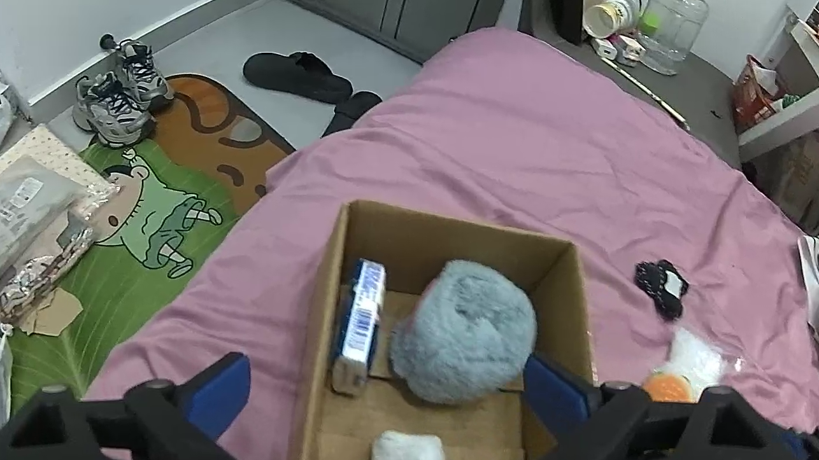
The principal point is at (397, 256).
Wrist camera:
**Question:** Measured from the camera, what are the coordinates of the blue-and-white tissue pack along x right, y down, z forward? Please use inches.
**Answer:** (-0.7, 1.8, 10.9)

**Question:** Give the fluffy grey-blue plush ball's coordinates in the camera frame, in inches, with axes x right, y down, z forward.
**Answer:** (1.7, 2.0, 10.8)

